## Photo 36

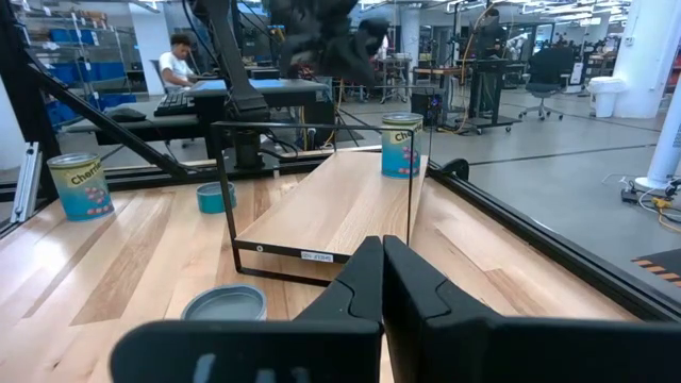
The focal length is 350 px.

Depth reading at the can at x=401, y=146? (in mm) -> Approx. 588 millimetres
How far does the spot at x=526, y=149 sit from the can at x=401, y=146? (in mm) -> Approx. 3440 millimetres
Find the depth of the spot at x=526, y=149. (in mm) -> Approx. 3516 millimetres
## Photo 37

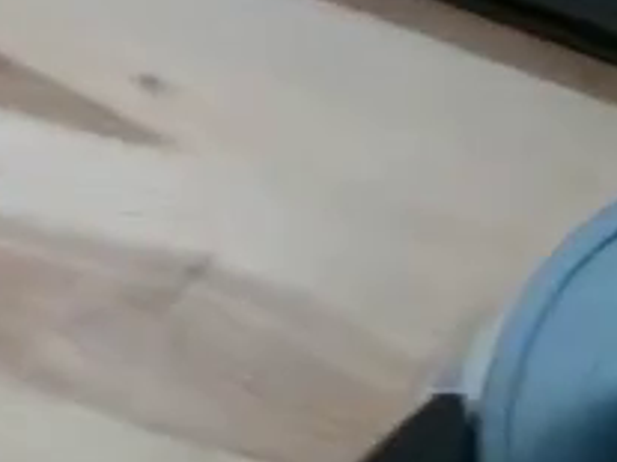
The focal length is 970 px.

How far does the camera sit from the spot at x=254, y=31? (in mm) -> Approx. 183 millimetres
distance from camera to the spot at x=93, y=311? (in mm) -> Approx. 172 millimetres
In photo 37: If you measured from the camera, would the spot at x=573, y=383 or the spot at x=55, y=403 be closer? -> The spot at x=573, y=383
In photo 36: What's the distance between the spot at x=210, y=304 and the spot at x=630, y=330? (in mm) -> Approx. 295 millimetres
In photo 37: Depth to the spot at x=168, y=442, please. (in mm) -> Approx. 167 millimetres
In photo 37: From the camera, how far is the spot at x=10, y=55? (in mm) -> Approx. 182 millimetres
